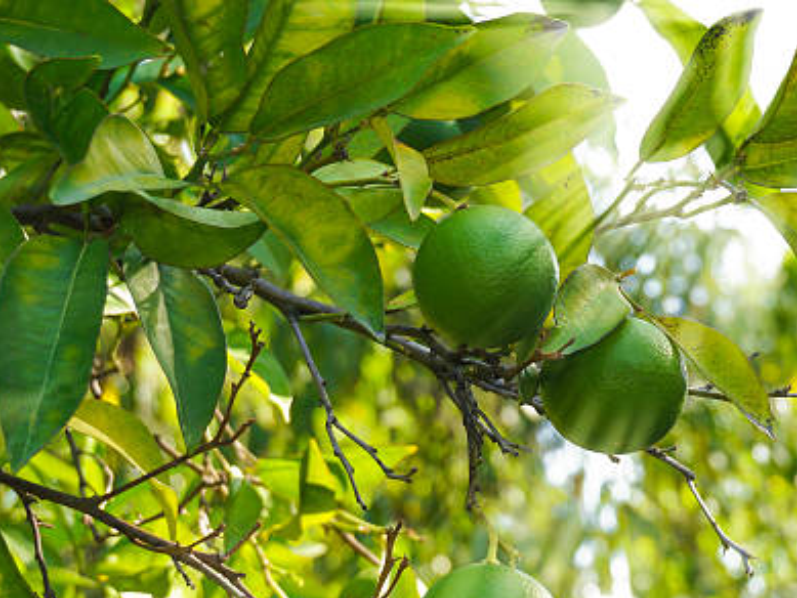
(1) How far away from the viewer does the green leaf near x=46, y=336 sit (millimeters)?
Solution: 555 millimetres
